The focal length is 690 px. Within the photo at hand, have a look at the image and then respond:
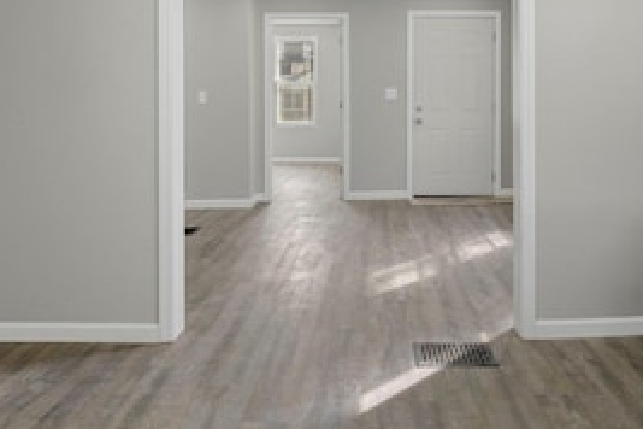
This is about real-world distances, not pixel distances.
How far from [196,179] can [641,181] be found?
5.14 metres

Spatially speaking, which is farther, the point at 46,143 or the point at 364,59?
the point at 364,59

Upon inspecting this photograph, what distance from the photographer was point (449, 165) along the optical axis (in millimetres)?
7681

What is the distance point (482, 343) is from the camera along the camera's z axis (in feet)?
10.6

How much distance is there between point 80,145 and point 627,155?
100 inches

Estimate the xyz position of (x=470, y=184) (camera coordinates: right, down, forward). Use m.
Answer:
(1.70, -0.36, 7.69)

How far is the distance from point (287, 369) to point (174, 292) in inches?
27.7

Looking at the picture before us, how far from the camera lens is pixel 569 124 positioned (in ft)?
10.3

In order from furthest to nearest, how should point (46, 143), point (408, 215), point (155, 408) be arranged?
point (408, 215) → point (46, 143) → point (155, 408)

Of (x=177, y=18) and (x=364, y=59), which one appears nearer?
(x=177, y=18)

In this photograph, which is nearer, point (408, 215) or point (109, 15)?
point (109, 15)

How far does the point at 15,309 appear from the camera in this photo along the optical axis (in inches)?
135

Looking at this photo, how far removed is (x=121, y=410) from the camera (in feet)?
8.98

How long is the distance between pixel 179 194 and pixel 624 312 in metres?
2.16

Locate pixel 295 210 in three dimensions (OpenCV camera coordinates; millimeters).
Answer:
(-236, -78, 7117)

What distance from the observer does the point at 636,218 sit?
3185 mm

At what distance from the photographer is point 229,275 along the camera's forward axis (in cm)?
463

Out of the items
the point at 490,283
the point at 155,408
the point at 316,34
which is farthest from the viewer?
the point at 316,34

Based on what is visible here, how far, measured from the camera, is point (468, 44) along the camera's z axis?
7452mm

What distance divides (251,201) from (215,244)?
1855 mm

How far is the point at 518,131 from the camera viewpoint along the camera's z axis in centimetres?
320

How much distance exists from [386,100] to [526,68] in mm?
4597

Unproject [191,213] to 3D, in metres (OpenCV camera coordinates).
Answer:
(-1.25, -0.06, 7.10)
